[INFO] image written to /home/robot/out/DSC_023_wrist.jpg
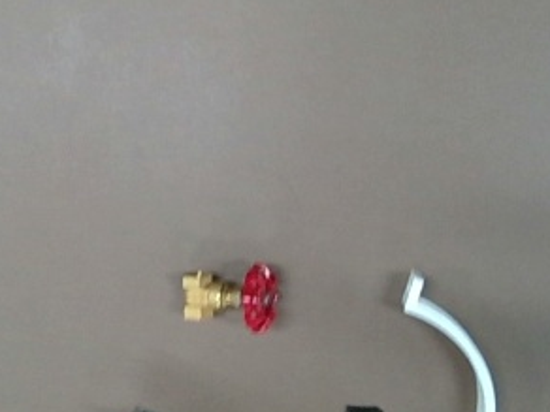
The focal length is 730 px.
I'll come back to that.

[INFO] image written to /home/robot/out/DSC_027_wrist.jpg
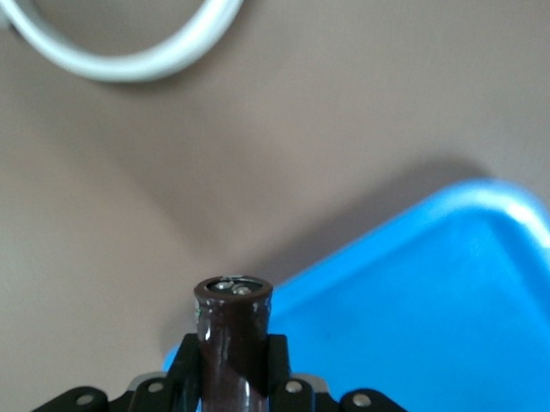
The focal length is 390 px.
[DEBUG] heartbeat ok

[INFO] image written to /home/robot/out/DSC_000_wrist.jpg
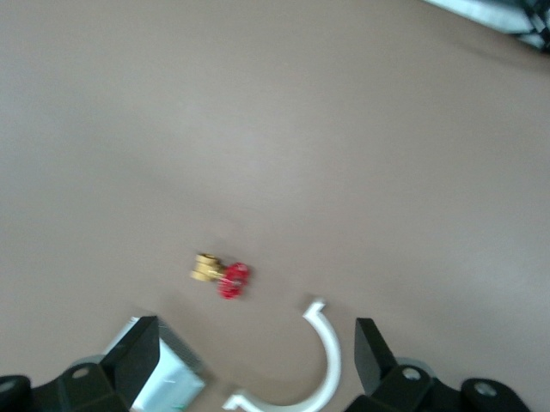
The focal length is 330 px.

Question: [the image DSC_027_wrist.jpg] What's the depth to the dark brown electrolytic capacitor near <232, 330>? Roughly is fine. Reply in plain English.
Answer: The dark brown electrolytic capacitor near <232, 330> sits about 129 millimeters away.

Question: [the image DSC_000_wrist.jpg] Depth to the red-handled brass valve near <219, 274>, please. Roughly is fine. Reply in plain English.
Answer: It's roughly 457 millimeters from the lens.

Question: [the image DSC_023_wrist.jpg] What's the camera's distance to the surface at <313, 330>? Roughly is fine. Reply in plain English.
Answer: Close to 589 millimeters.

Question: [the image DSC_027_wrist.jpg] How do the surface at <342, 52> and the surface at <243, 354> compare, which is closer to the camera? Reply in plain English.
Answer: That's the surface at <243, 354>.

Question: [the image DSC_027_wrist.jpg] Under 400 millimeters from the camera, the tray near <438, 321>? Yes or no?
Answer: Yes.

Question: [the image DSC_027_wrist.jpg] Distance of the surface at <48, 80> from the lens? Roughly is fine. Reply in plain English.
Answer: The camera is 254 millimeters from the surface at <48, 80>.

